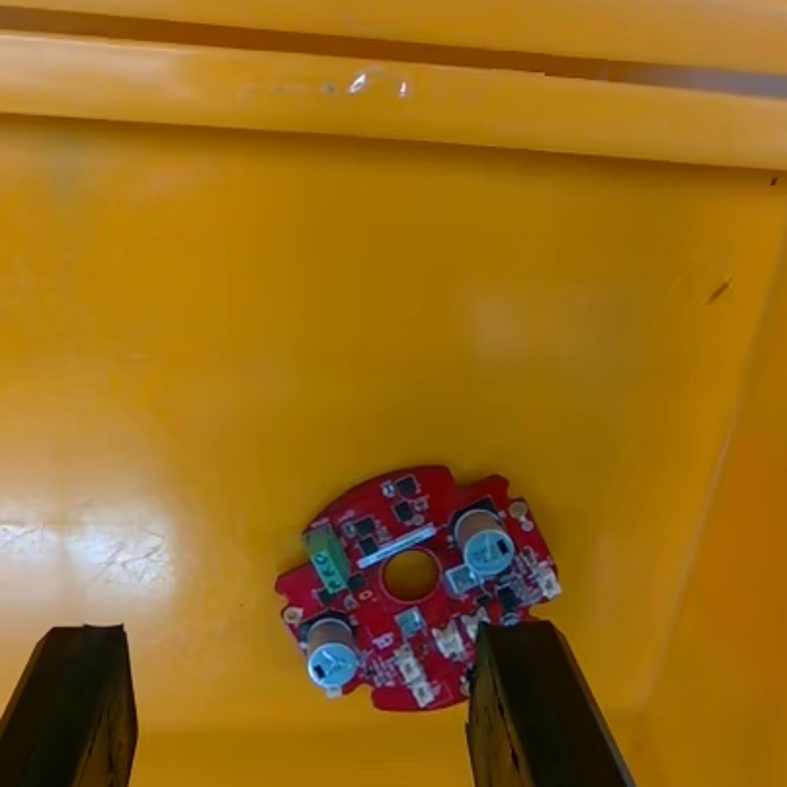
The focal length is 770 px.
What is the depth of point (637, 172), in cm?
22.8
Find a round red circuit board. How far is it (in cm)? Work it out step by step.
Pixel: (418, 653)
Endpoints: (299, 645), (539, 532)
Apparent span = √((539 - 299)² + (645 - 532)²) = 265 px
Actual span ≈ 8.9 cm
Distance = focal length × actual span / apparent span = 770 × 8.9 / 265 = 25.9 cm
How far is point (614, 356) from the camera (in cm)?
24.9
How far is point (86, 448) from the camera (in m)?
0.238
